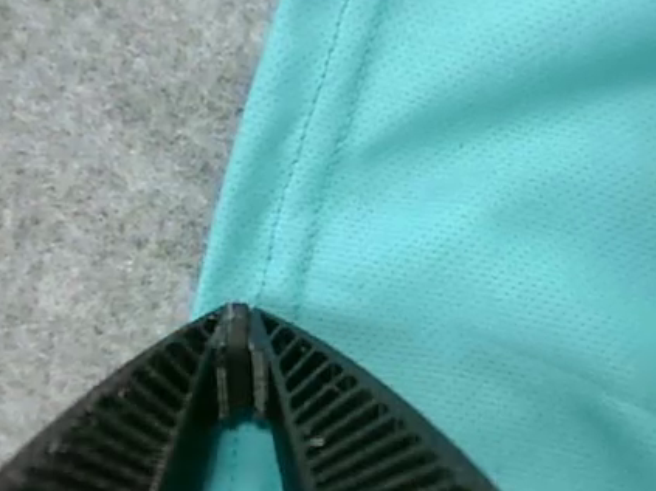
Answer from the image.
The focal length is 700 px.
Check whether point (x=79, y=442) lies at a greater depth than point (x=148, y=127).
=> No
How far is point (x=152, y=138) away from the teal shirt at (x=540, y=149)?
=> Straight-line distance, point (x=152, y=138) to the teal shirt at (x=540, y=149): 7 cm.
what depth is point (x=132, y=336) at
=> The camera sees point (x=132, y=336) at a depth of 14 cm.
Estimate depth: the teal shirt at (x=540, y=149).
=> Along the camera's viewing axis, the teal shirt at (x=540, y=149) is 13 cm out.
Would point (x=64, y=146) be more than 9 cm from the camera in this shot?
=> Yes
